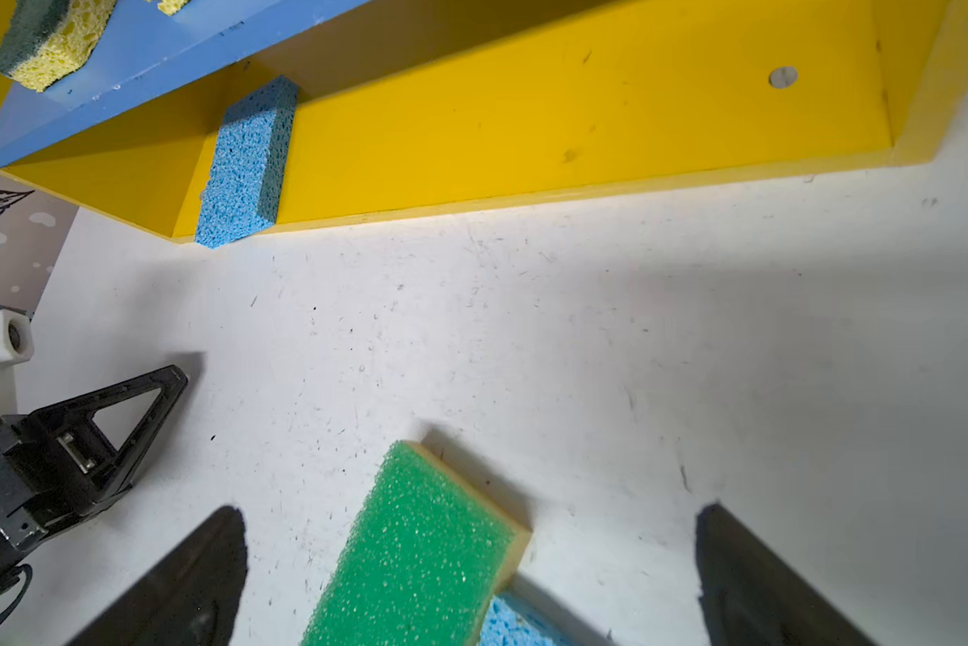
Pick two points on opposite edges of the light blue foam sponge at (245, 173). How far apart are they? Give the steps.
Physical size ≈ 12.4 cm
Endpoints: (233, 241), (261, 87)
Size in pixels = √((261 − 233)² + (241 − 87)²) = 157 px
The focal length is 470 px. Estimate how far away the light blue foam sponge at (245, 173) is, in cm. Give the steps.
Depth = focal length × physical size / size in pixels = 470 × 12.4 / 157 = 37.1 cm
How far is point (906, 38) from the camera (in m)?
0.144
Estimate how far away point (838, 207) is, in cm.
17.4
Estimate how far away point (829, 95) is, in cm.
17.7
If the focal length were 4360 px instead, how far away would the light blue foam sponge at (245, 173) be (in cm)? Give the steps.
Depth = focal length × physical size / size in pixels = 4360 × 12.4 / 157 = 344.4 cm
